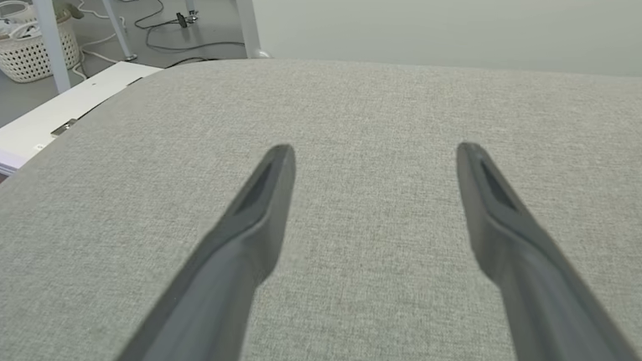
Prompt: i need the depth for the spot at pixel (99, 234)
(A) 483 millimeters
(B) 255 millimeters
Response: B

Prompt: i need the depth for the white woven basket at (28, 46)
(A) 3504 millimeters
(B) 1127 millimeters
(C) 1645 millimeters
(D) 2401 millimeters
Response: B

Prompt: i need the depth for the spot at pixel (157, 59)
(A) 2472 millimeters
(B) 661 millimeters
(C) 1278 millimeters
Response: C

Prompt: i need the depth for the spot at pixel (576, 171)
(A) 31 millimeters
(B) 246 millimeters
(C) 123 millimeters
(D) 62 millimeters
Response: B

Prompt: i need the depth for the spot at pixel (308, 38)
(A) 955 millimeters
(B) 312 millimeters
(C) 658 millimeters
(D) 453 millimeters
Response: C

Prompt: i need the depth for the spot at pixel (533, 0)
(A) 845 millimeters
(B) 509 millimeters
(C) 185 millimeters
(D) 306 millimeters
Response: B

